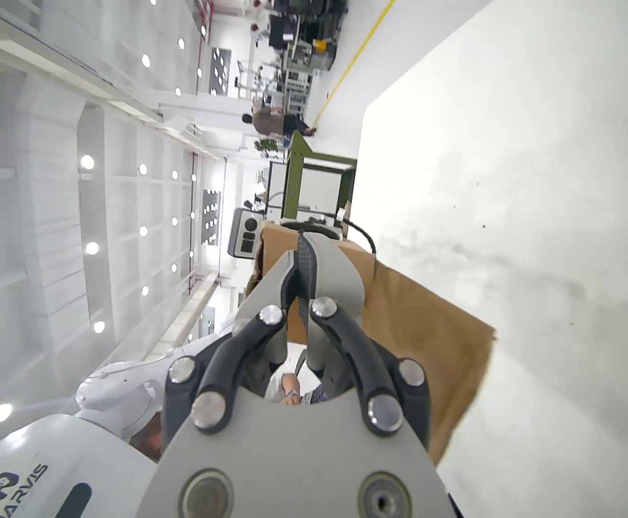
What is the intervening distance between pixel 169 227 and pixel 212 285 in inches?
76.21

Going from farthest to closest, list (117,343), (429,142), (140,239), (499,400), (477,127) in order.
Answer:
(140,239) > (117,343) > (429,142) > (477,127) > (499,400)

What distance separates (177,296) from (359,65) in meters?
6.321

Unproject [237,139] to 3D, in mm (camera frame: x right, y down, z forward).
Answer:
(-1881, -2882, 6076)

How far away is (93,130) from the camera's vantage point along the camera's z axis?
3.808 metres

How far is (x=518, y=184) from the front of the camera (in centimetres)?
21.7

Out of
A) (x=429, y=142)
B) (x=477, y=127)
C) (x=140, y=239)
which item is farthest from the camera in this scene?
(x=140, y=239)

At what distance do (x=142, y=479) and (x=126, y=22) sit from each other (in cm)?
634.6

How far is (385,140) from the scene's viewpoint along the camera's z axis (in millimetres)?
493

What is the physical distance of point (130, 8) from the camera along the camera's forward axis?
3.709 metres

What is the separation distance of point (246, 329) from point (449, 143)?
36.3 cm

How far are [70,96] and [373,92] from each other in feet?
15.584

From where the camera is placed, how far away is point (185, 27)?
5285mm

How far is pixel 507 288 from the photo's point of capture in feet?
0.733

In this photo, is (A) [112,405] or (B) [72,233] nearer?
(A) [112,405]

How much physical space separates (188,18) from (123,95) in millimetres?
3451

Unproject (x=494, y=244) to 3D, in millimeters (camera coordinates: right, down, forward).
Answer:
(199, -5, 240)

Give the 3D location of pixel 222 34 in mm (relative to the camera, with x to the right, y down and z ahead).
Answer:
(-2128, -5300, 5441)

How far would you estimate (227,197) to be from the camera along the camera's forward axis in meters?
6.736

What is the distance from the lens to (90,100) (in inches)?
142.99

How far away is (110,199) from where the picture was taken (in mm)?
4113

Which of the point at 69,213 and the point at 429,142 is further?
the point at 69,213

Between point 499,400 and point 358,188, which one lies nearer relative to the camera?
point 499,400
